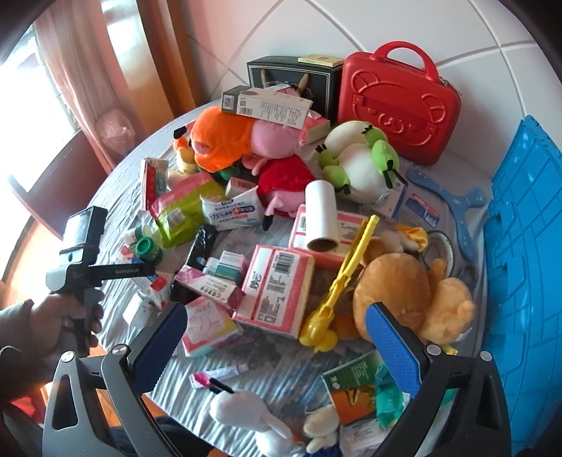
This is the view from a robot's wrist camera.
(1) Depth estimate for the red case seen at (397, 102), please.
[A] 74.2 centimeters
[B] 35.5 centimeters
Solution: B
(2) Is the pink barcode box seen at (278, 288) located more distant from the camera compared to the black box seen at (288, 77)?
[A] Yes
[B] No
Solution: B
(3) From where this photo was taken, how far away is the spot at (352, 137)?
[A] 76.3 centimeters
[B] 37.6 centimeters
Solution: B
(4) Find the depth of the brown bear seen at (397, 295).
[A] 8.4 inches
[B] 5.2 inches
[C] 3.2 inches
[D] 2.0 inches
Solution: A
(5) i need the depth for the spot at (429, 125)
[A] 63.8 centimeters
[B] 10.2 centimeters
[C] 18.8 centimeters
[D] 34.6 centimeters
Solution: D
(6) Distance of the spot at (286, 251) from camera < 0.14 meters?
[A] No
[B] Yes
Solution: A
